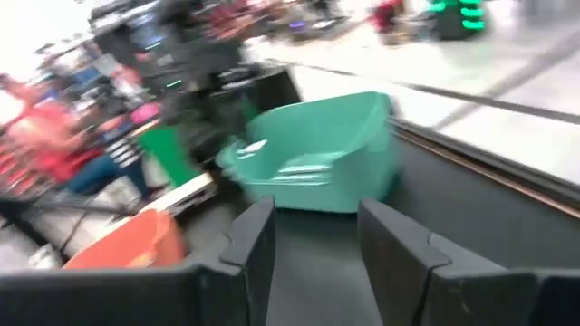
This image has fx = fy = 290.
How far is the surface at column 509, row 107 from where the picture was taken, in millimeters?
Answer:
1745 millimeters
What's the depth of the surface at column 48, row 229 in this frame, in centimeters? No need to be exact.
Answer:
59 centimeters
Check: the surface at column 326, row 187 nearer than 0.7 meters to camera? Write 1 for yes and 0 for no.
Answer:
1
